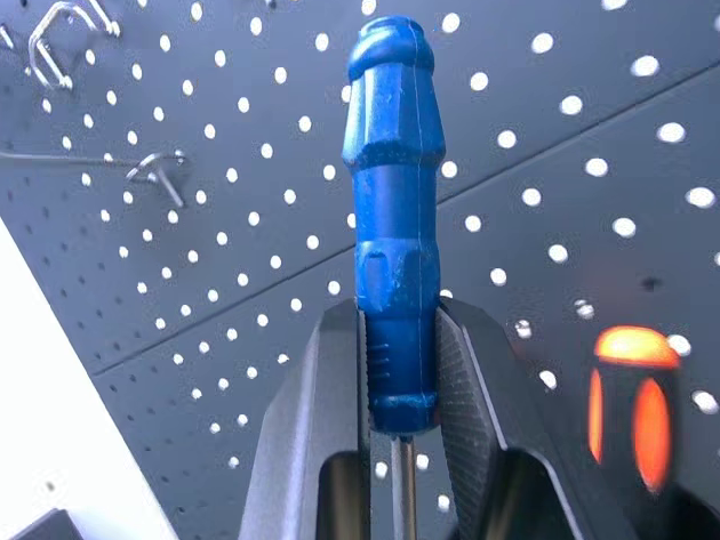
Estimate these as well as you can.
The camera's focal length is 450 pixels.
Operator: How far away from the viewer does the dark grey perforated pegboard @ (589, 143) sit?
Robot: Roughly 17.0 cm.
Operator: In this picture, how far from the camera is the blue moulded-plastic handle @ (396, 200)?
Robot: Roughly 9.0 cm.
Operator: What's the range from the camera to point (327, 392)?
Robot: Roughly 6.6 cm.
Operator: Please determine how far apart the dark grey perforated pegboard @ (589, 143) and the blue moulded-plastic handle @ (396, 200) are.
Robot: Roughly 11.8 cm.
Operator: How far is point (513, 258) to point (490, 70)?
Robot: Roughly 7.7 cm.
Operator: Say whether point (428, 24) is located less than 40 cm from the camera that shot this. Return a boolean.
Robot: True
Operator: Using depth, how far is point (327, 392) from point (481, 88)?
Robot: Roughly 15.4 cm.
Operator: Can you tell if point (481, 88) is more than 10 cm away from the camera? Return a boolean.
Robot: True
